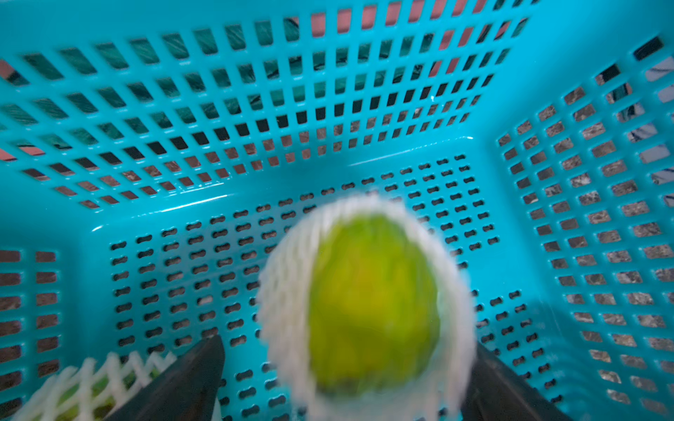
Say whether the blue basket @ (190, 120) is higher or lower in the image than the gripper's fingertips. higher
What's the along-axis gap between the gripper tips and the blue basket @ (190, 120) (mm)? 58
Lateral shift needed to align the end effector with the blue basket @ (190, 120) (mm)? left by 70
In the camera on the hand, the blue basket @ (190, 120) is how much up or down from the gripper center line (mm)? up by 76
